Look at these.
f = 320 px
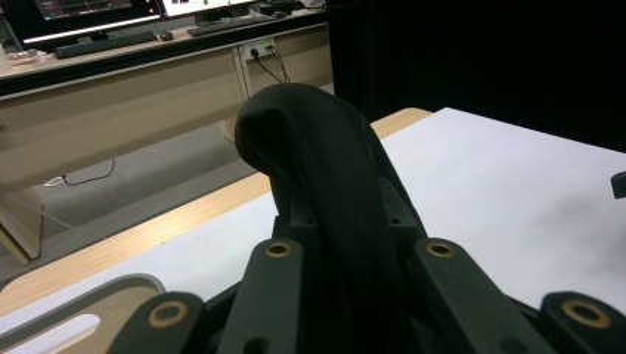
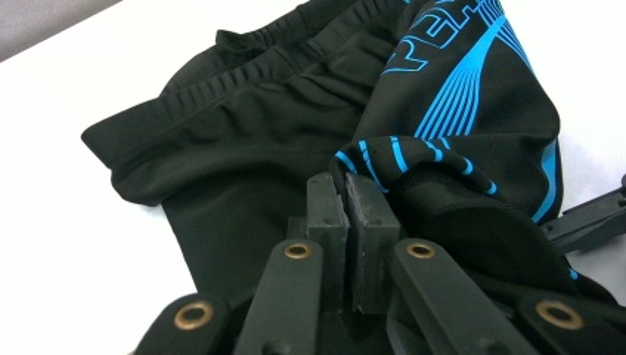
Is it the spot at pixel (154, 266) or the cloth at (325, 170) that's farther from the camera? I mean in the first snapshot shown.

The spot at pixel (154, 266).

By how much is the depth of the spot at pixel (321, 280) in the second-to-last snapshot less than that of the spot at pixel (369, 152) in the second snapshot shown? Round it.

3 cm.

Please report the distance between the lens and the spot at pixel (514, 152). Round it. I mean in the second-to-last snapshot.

~51 cm.

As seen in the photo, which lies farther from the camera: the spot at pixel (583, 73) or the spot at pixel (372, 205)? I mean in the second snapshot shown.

The spot at pixel (583, 73).

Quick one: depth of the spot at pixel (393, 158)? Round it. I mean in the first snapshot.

~54 cm.

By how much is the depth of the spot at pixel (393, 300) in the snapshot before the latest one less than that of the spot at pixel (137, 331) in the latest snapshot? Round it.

9 cm.

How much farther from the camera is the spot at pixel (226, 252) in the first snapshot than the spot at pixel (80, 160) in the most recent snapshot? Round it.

18 cm.

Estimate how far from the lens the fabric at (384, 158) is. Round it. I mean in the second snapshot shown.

~10 cm.

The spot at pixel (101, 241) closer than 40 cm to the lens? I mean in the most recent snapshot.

Yes.

